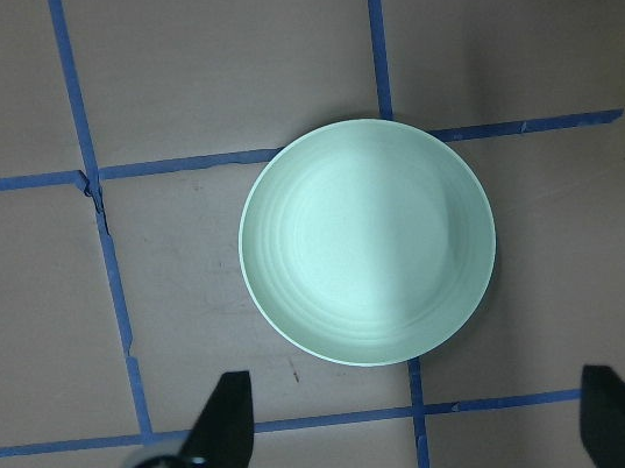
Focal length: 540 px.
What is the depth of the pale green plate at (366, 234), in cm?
42.2
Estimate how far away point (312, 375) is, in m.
0.472
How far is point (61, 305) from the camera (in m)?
0.456
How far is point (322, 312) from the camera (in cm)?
45.3
